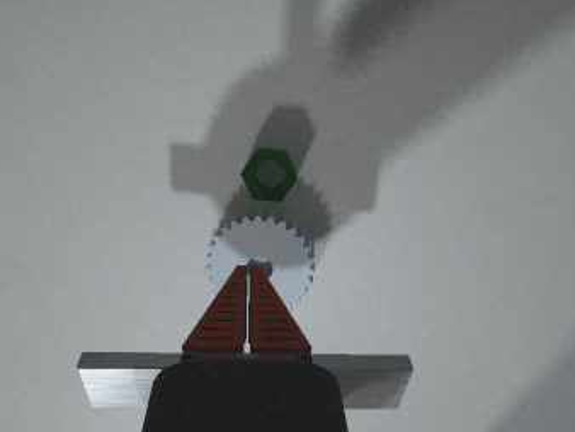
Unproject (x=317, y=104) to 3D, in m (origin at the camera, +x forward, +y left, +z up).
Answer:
(0.205, -0.015, 0.057)

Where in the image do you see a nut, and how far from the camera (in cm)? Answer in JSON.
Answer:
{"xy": [266, 189], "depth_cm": 20.9}

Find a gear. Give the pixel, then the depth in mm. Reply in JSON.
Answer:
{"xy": [267, 244], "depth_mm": 212}

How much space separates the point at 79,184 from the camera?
8.72 inches

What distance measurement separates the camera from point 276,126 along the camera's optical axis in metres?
0.208

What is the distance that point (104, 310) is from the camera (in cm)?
24.3

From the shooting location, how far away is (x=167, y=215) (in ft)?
0.735

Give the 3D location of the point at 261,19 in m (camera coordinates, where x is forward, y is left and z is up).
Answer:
(0.195, 0.014, 0.097)

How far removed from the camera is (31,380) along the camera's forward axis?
0.261 m

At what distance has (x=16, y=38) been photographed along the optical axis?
0.659ft

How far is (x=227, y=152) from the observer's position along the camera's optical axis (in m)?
0.213

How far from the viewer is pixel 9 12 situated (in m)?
0.198
